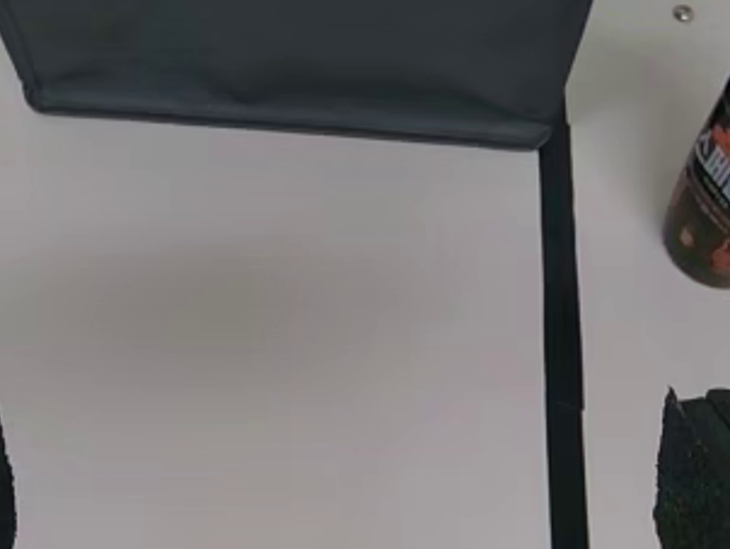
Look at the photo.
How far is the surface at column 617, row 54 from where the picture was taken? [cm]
approx. 59 cm
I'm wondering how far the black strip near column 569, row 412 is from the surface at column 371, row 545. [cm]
approx. 12 cm
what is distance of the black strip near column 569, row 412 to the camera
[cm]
approx. 47 cm
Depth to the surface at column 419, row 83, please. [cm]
approx. 51 cm
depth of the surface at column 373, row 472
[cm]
approx. 45 cm
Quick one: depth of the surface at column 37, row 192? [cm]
approx. 52 cm
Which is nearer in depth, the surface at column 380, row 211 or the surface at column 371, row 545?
the surface at column 371, row 545
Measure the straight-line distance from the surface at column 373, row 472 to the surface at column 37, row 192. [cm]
approx. 24 cm
